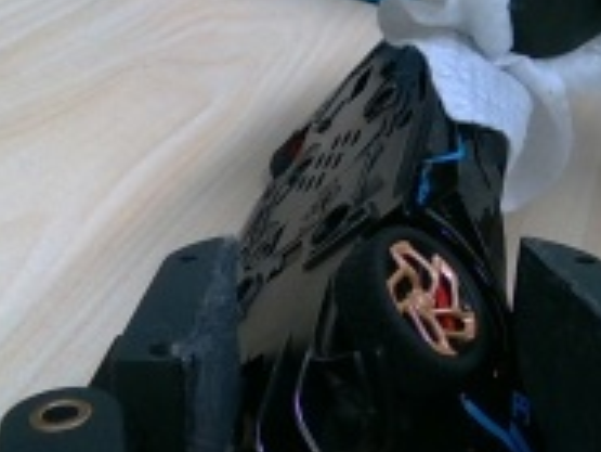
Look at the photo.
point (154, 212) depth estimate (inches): 7.3
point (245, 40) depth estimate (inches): 10.0
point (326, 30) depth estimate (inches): 10.7
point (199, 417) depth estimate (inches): 2.8
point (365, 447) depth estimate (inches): 3.1
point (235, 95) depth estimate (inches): 9.1
